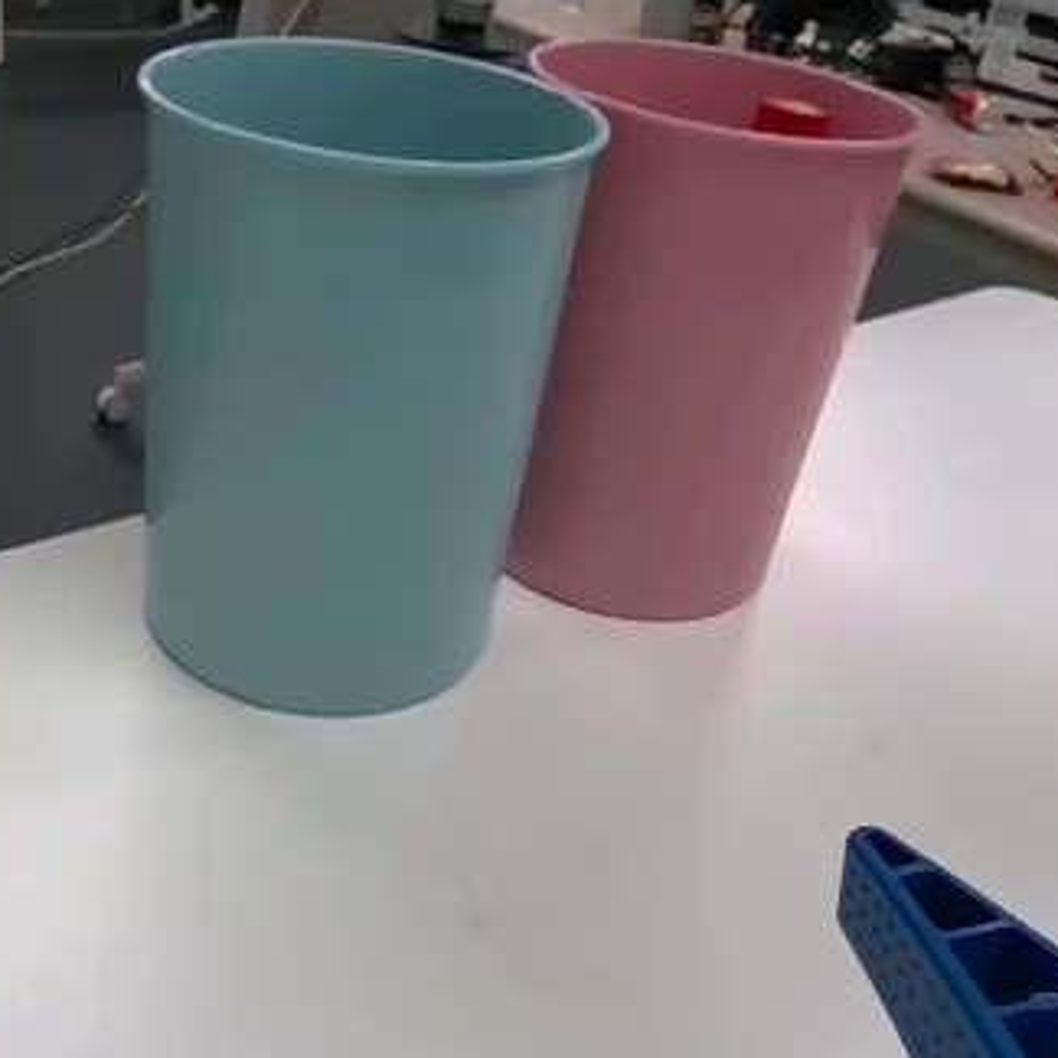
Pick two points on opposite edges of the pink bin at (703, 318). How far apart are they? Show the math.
Real size ≈ 26.0 cm
Edge pixels: (699, 615), (728, 54)
Size in the image = √((728 − 699)² + (615 − 54)²) = 562 px
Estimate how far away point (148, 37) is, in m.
5.029
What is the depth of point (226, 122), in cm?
49.1
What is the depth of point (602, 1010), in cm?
39.0
